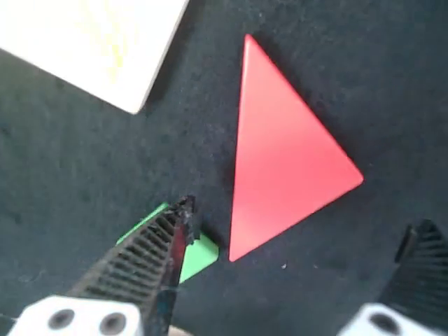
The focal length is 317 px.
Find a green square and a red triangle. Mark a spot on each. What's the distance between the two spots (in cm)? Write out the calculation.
Green square: pixel (193, 255), depth: about 14.5 cm
Red triangle: pixel (280, 155), depth: about 11.7 cm
Offset across the image: about 5.7 cm
Depth offset = 14.5 - 11.7 = 2.8 cm
Total distance = sqrt(offset across the image^2 + depth offset^2) = sqrt(5.7^2 + 2.8^2) = 6.4 cm
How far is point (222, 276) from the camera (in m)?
0.16
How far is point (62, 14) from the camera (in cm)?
10.7
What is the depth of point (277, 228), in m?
0.13
